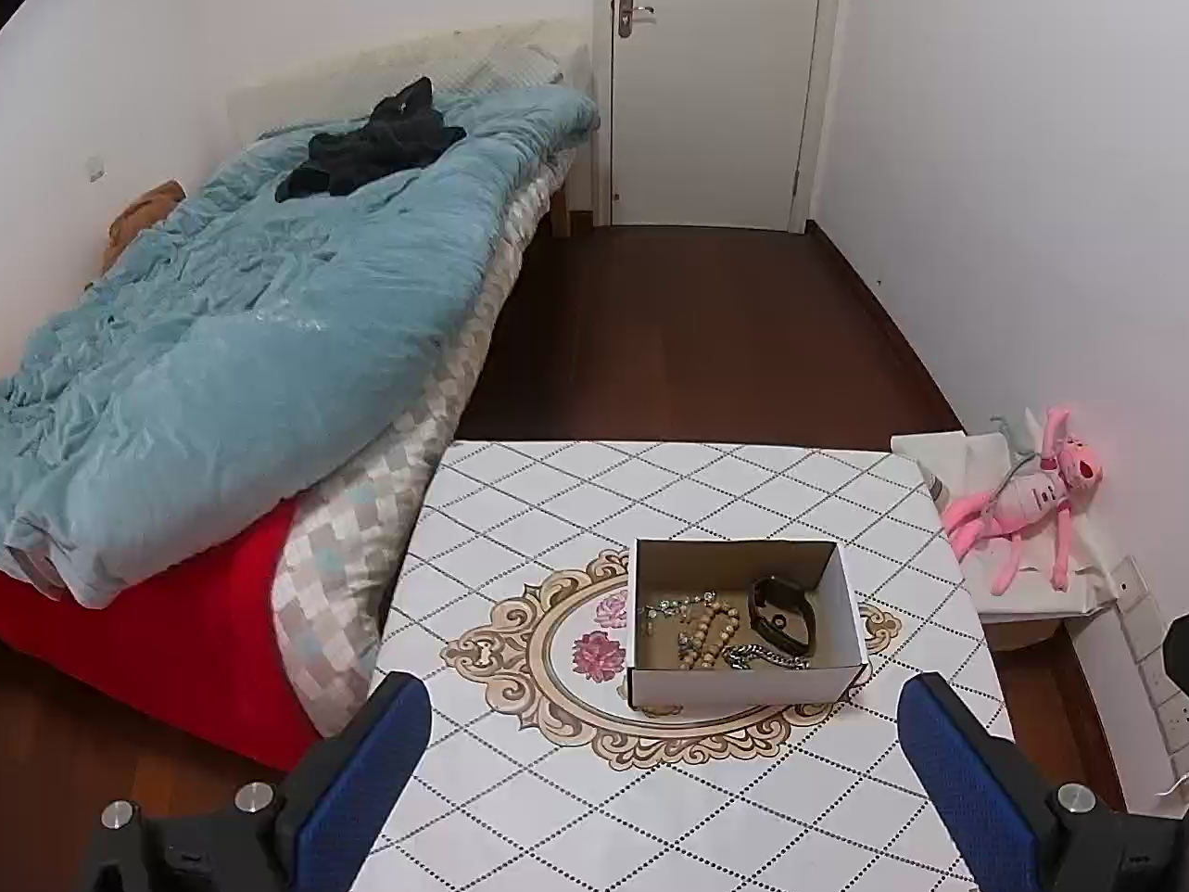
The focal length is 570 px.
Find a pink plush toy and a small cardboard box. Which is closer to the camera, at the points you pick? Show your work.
Pink plush toy: pixel (1034, 497), depth ≈ 86.4 cm
Small cardboard box: pixel (664, 568), depth ≈ 49.6 cm
Comparison: 49.6 < 86.4
Closer: small cardboard box
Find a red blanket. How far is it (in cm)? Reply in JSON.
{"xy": [184, 643], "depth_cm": 44.2}
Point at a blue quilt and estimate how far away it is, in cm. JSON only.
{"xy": [257, 338], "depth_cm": 48.2}
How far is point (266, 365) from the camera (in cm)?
47.1
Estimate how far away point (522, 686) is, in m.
0.449
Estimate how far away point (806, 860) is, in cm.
35.9
